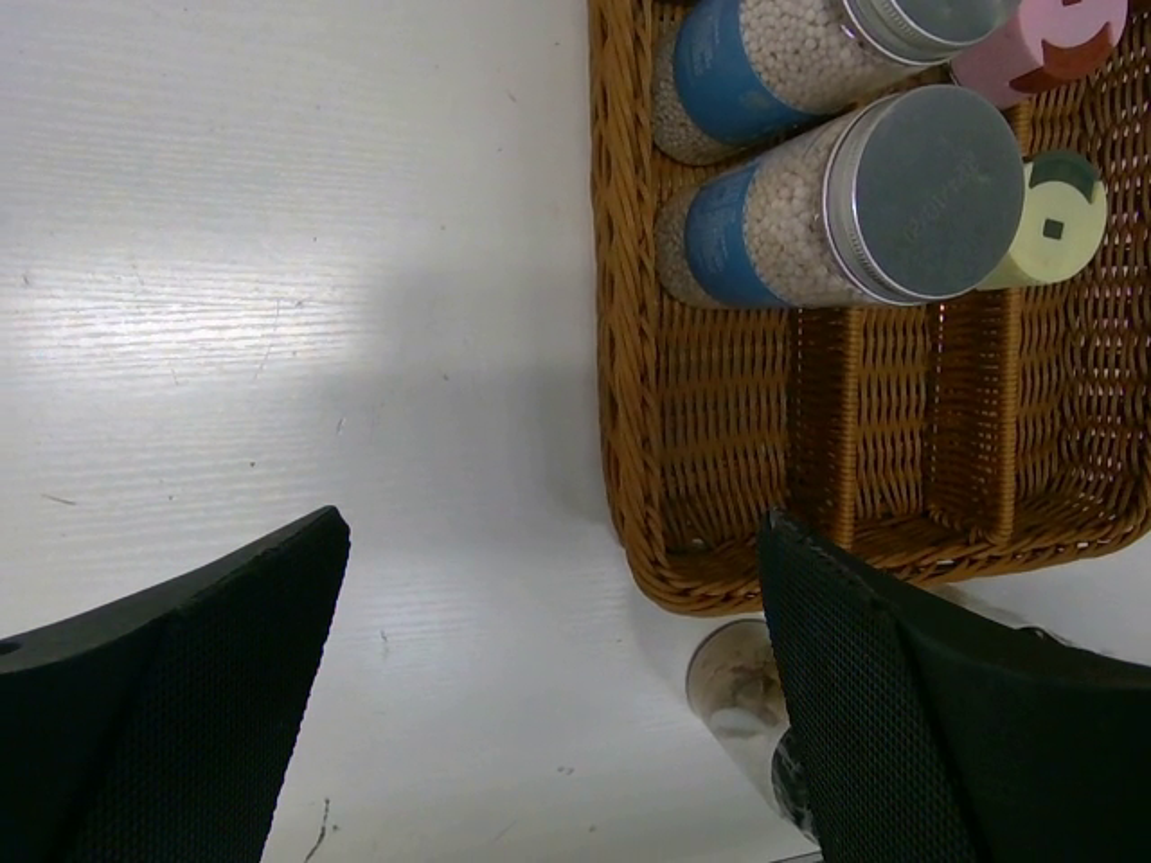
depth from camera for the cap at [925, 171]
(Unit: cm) The camera is 18.9 cm from the cap at [925, 171].
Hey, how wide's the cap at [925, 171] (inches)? Roughly 2.3 in.
